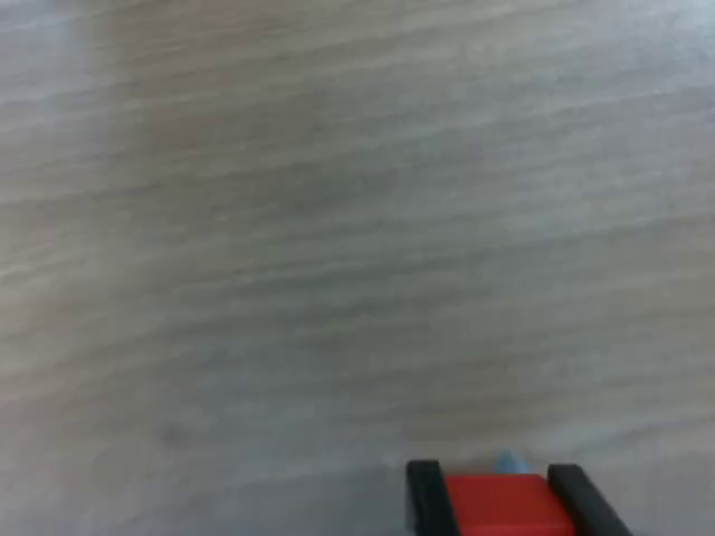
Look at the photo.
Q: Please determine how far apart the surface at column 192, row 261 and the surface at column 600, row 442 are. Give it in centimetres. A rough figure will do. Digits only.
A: 11
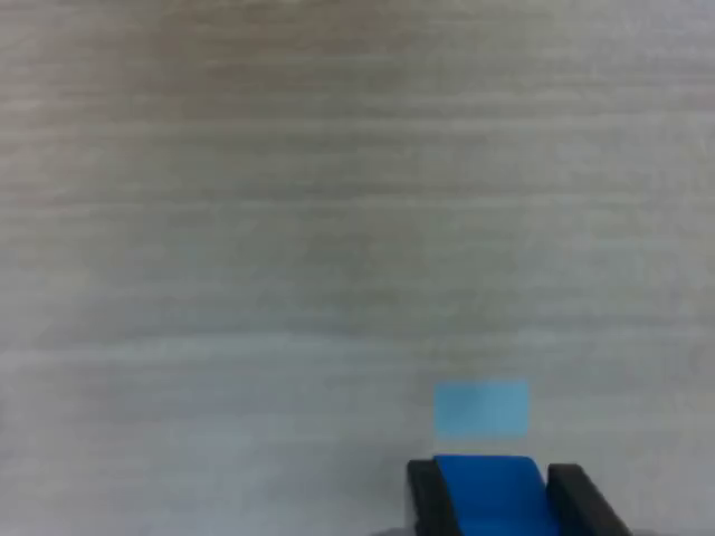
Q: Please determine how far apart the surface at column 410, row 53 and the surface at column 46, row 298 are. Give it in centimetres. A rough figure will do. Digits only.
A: 12
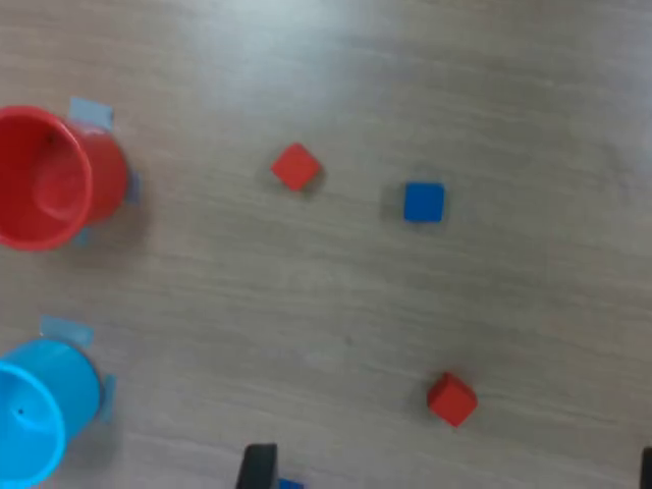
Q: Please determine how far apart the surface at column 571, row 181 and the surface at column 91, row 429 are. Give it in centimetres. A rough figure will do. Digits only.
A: 42
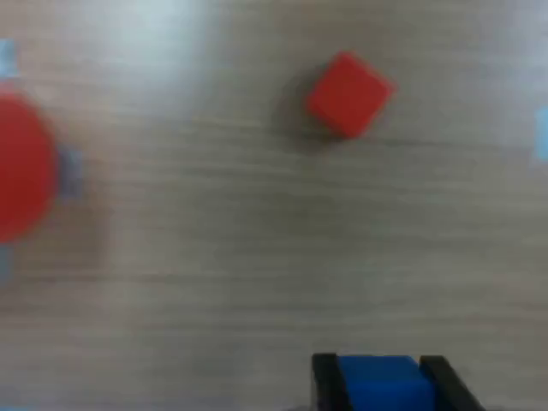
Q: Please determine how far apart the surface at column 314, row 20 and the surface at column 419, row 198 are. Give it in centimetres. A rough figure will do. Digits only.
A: 9
